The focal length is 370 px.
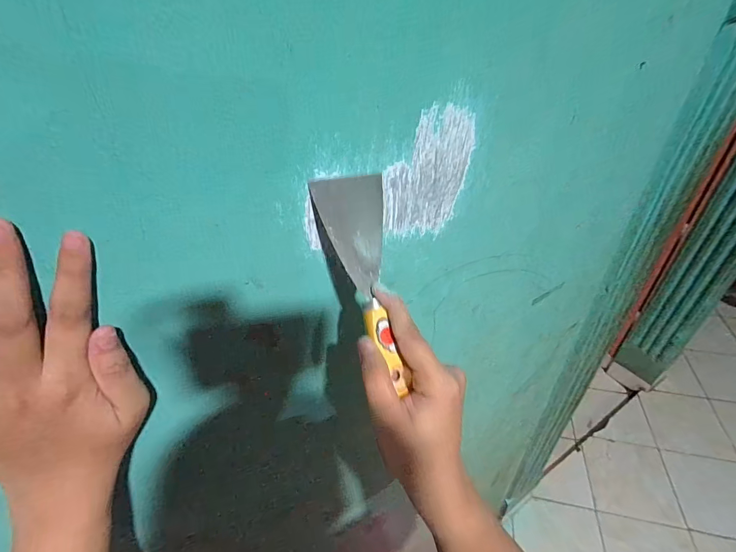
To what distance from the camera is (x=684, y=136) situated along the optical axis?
514 mm

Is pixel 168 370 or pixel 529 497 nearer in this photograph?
pixel 168 370

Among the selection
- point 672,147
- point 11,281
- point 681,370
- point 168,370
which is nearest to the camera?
point 11,281

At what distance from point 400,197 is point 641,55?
306 mm

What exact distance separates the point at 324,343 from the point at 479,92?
0.820 ft

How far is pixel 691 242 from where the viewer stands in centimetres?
136.8

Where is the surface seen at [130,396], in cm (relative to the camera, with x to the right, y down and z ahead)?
(-14.2, 7.2, 22.5)

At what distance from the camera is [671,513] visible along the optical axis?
129.4 centimetres

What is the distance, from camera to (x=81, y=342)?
20.3 cm

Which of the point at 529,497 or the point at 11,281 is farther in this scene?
the point at 529,497

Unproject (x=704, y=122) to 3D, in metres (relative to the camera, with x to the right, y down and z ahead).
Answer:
(0.462, -0.210, 0.513)

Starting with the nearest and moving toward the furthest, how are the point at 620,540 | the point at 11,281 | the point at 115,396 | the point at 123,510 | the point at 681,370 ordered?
the point at 11,281, the point at 115,396, the point at 123,510, the point at 620,540, the point at 681,370

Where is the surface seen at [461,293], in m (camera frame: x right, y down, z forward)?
(0.108, 0.020, 0.434)

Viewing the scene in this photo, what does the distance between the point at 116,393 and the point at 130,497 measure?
155 millimetres

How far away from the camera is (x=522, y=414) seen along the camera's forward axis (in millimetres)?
851

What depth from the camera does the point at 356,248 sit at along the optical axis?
27.0cm

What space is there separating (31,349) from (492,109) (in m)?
0.346

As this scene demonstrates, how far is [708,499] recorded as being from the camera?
1.293 meters

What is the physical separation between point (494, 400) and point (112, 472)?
61.8 cm

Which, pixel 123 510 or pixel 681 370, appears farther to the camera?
pixel 681 370

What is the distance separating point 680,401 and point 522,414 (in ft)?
3.903

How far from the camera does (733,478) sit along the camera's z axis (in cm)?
131.2

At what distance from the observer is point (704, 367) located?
163.2 centimetres
